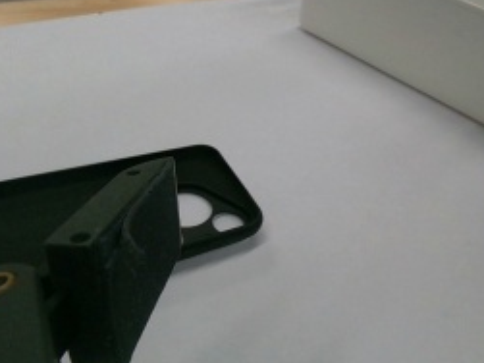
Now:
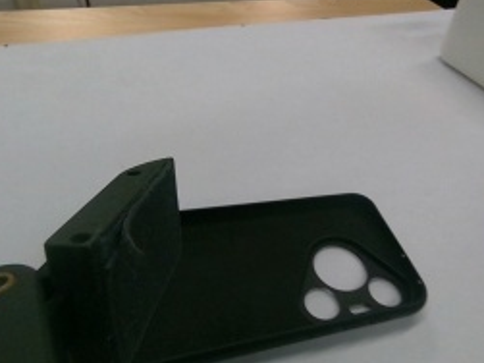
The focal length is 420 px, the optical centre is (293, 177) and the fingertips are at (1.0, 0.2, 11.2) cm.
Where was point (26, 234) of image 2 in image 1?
out of view
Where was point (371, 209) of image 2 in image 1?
[216, 157]
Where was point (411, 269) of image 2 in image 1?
[251, 202]
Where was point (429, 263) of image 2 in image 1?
[271, 196]
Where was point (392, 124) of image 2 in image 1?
[248, 86]
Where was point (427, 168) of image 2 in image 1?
[278, 120]
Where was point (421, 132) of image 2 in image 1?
[276, 90]
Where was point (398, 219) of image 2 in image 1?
[245, 163]
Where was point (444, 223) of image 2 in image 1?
[289, 162]
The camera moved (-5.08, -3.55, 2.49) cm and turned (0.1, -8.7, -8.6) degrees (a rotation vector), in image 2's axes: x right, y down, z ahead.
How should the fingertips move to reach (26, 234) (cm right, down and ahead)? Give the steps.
In image 1: out of view, so can't triangulate
Estimated depth ~ 19.5 cm
Right of the camera = (x - centre x) * depth / focal length = (26 - 293) * 19.5 / 420 = -12.4 cm
Down from the camera = (y - centre y) * depth / focal length = (234 - 177) * 19.5 / 420 = 2.6 cm
Offset = (right, down, depth) - fingertips = (-12.4, 2.6, 19.5) - (1.0, 0.2, 11.2) = (-13.4, 2.4, 8.3) cm
Between the fingers? no
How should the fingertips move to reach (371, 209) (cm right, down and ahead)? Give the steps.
In image 1: (216, 157)
Lens distortion: small
With the camera's turn undone = (216, 157) rotated by (-0.1, 8.7, 8.6) degrees = (284, 152)
Parallax in x = 284 - 371 = -87 px
Pixels from centre = 284 - 293 = -9 px
Depth = (focal length * move right - pixels from centre * move ahead) / parallax = (420 * (-5.08) - (-9) * 2.49) / (-87) = (-2133.6 - (-22.41)) / (-87) = -2111.19 / (-87) = 24.3 cm
Right of the camera = (x - centre x) * depth / focal length = (371 - 293) * 24.3 / 420 = 4.5 cm
Down from the camera = (y - centre y) * depth / focal length = (209 - 177) * 24.3 / 420 = 1.9 cm
Offset = (right, down, depth) - fingertips = (4.5, 1.9, 24.3) - (1.0, 0.2, 11.2) = (3.5, 1.7, 13.1) cm
Between the fingers? no
